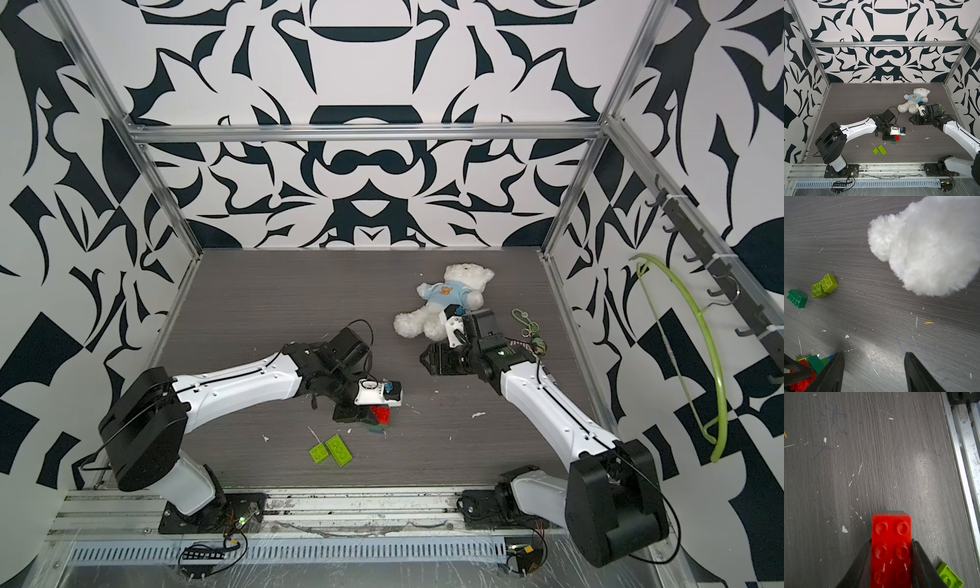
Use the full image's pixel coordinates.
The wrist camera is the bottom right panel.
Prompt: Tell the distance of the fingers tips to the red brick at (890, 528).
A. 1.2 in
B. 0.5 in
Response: A

